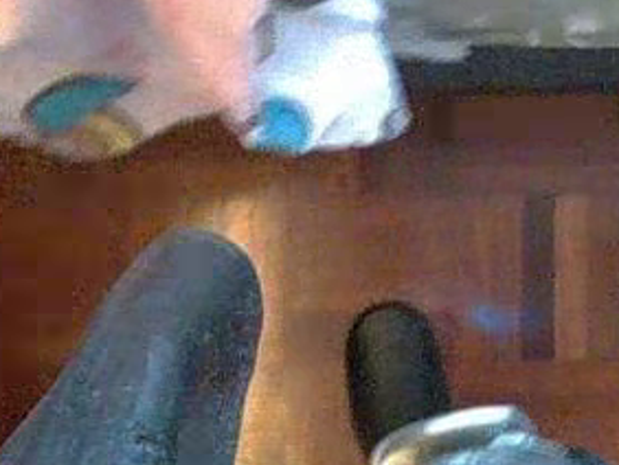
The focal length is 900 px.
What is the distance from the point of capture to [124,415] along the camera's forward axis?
0.067 meters

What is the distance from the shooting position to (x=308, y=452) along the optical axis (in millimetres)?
685

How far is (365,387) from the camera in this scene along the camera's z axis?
0.644m

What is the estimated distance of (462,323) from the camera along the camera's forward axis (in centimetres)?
67.8

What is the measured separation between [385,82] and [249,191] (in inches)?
14.58

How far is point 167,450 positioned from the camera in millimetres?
67

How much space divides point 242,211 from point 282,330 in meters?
0.096

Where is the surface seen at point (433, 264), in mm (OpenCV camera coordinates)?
(96, 25, 681)

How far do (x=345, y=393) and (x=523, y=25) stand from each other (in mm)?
360

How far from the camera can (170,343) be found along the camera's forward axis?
0.247 feet

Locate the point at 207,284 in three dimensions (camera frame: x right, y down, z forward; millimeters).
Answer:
(-10, 5, 90)

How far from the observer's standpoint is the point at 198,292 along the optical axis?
0.087m

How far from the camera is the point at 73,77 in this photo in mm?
294

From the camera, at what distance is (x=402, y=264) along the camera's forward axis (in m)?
0.685

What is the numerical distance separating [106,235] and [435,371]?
272 mm

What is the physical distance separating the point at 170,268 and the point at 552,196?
2.020ft

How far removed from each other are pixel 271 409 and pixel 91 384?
62.9 cm

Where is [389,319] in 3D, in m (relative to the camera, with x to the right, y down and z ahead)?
(0.061, 0.066, 0.673)
